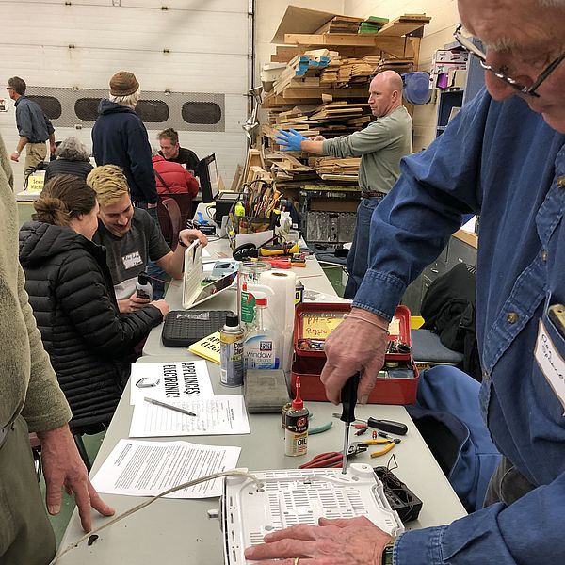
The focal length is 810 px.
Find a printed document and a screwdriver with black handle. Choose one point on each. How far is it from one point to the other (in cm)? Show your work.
Printed document: pixel (164, 468), depth ~ 157.6 cm
Screwdriver with black handle: pixel (348, 412), depth ~ 148.6 cm
Gap in the image plane ~ 37.3 cm
Depth gap = 157.6 - 148.6 = 9.0 cm
Total distance = sqrt(gap in the image plane**2 + depth gap**2) = sqrt(37.3**2 + 9.0**2) = 38.4 cm
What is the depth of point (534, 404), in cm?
118.5
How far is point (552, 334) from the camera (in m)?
1.140
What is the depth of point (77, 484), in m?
1.457
